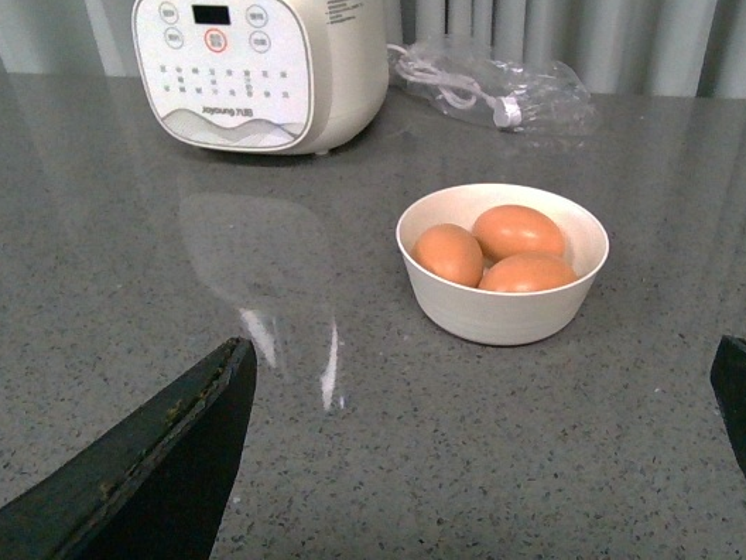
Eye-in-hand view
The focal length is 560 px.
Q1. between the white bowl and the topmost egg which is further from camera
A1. The topmost egg.

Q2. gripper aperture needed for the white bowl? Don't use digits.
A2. One hundred six millimetres.

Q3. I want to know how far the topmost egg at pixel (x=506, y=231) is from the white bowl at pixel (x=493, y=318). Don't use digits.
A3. Sixty-eight millimetres.

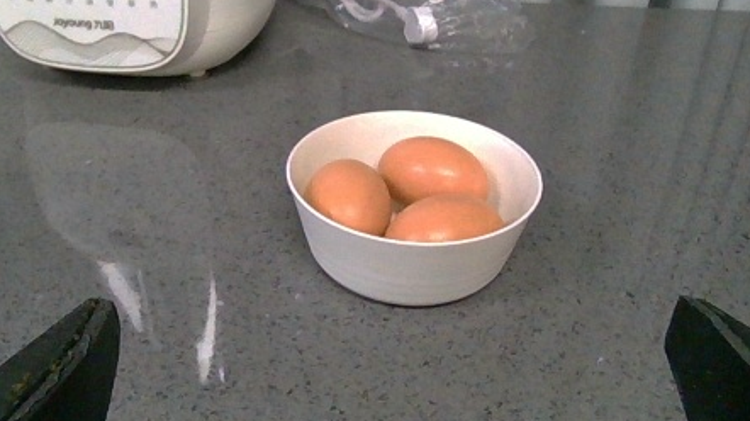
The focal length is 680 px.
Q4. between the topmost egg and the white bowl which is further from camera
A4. The topmost egg.

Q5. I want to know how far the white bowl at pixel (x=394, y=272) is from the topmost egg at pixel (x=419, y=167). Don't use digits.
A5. Sixty-nine millimetres.

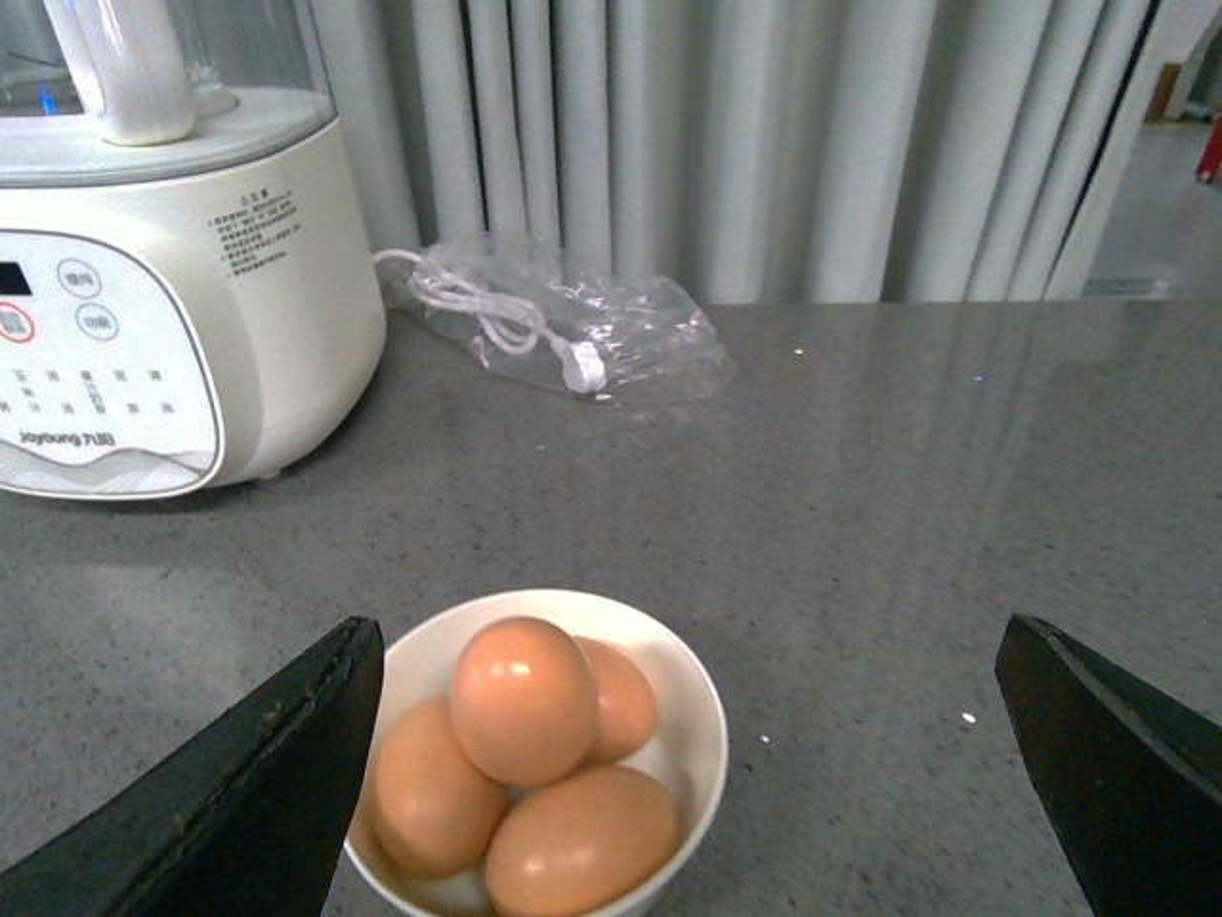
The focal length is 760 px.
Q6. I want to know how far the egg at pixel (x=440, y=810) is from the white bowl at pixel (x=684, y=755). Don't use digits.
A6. Seventy-seven millimetres.

